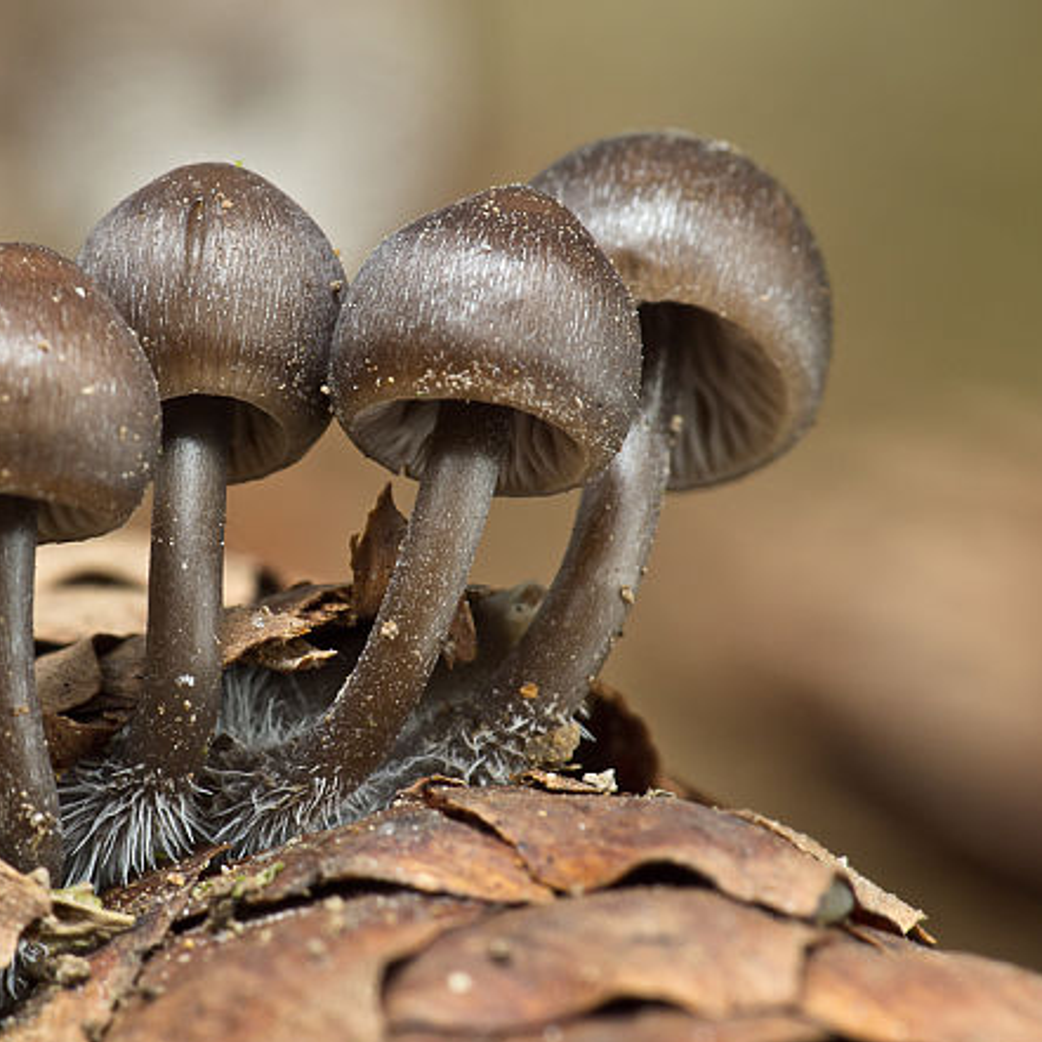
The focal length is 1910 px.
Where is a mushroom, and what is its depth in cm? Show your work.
Pixel: (222, 425)
Opposite edges: (137, 871), (243, 170)
Apparent span = sqrt((243 - 137)^2 + (871 - 170)^2) = 709 px
Actual span ≈ 2.5 cm
Distance from the camera = focal length * actual span / apparent span = 1910 * 2.5 / 709 = 6.7 cm
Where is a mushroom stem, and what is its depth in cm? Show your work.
Pixel: (597, 564)
Opposite edges: (526, 724), (658, 310)
Apparent span = sqrt((658 - 526)^2 + (724 - 310)^2) = 435 px
Actual span ≈ 1.7 cm
Distance from the camera = focal length * actual span / apparent span = 1910 * 1.7 / 435 = 7.5 cm
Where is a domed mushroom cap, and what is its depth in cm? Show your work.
Pixel: (713, 288)
Opposite edges: (637, 137), (783, 449)
Apparent span = sqrt((783 - 637)^2 + (449 - 137)^2) = 344 px
Actual span ≈ 1.3 cm
Distance from the camera = focal length * actual span / apparent span = 1910 * 1.3 / 344 = 7.2 cm
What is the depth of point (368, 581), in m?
0.071
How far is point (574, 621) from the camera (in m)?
0.073
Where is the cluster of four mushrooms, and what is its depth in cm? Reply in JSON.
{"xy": [243, 390], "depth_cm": 6.8}
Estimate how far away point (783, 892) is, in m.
0.054
